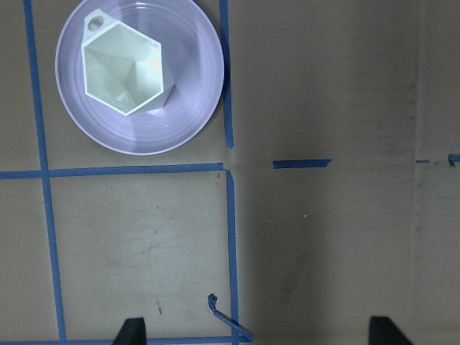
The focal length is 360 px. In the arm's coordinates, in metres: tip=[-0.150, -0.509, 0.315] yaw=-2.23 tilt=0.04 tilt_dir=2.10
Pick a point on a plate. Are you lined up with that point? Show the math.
Plate: pixel (178, 23)
Going straight down, the gripper lands at: (243, 199)
Gap right in the image ≈ -0.077 m
Gap up in the image ≈ 0.217 m
Image right, in the arm's axes = (cos(yaw), sin(yaw)) = (cos(-2.23), sin(-2.23)) = (-0.612, -0.790)
Image up, in the arm's axes = (-sin(yaw), cos(yaw)) = (0.790, -0.612)
Move = gap right * image right + gap up * image up = -0.077 * (-0.612, -0.790) + 0.217 * (0.790, -0.612) = (0.219, -0.072) m
Target = tip + move = (-0.150, -0.509) + (0.219, -0.072) = (0.069, -0.581) m
Length of the move = sqrt(0.219^2 + (-0.072)^2) = 0.231 m
Lined up (within 0.02 m)? 0.231 >= 0.02, so no
